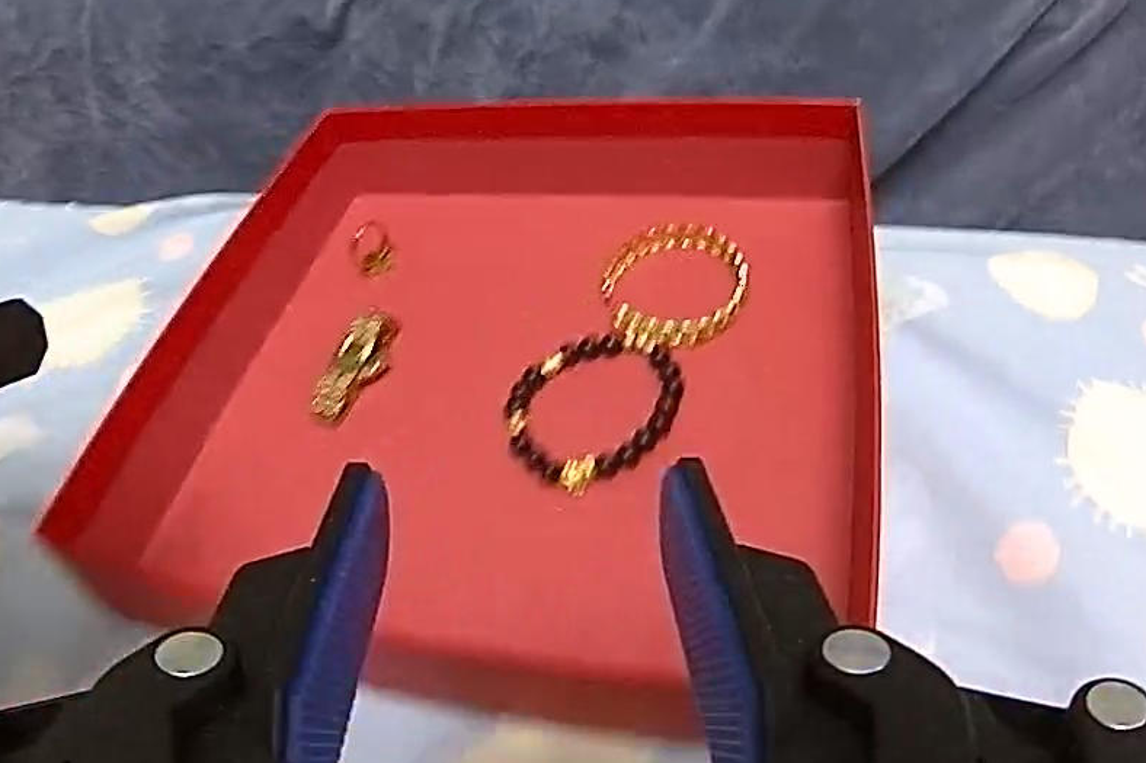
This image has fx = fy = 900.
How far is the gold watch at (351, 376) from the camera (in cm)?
35.3
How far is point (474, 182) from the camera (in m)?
0.41
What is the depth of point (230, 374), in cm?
33.7
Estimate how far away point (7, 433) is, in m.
0.34
